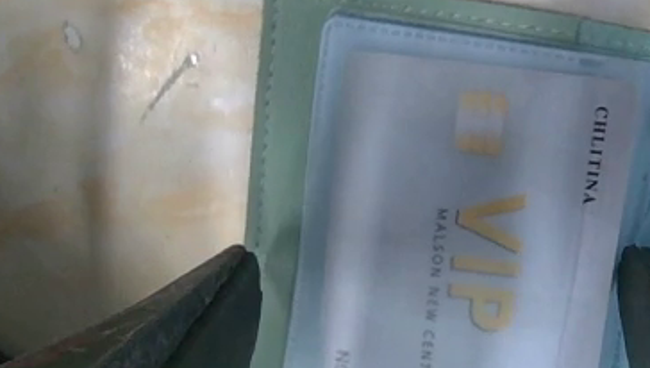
Query: In this picture, how far from the camera is the open card holder located at 295,24 in meters? Return JSON.
Result: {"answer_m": 0.155}
Query: For this image, determine the depth of the VIP credit card located at 420,168. [meters] Return JSON.
Result: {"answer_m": 0.147}
Query: whats closer to the camera the spot at pixel 86,65 or the spot at pixel 633,179
Return JSON.
Result: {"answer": "spot at pixel 633,179"}
Query: Looking at this photo, what's the depth of the spot at pixel 631,161 in meters? Return JSON.
Result: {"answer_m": 0.139}
